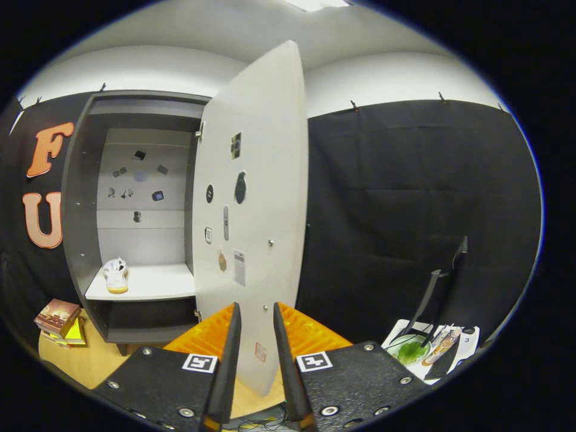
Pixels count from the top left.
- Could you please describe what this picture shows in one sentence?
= A fisheye view shows a two-fingered gripper in front of a dark-framed cabinet with its white door open, with black curtains, orange letters and a few items on surfaces around it.
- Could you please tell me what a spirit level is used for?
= Checking whether a surface is level
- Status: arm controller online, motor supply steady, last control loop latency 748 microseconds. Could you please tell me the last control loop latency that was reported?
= The last control loop latency was 748 microseconds.
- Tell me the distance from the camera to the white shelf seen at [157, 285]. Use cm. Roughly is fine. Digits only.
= 22
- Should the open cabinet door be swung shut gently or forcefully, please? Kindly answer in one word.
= Gently
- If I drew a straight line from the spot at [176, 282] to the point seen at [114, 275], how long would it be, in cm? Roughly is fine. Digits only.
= 9
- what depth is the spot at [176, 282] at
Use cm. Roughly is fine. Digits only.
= 24
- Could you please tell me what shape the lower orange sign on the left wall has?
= The letter U
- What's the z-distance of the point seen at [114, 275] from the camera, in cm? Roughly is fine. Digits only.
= 17
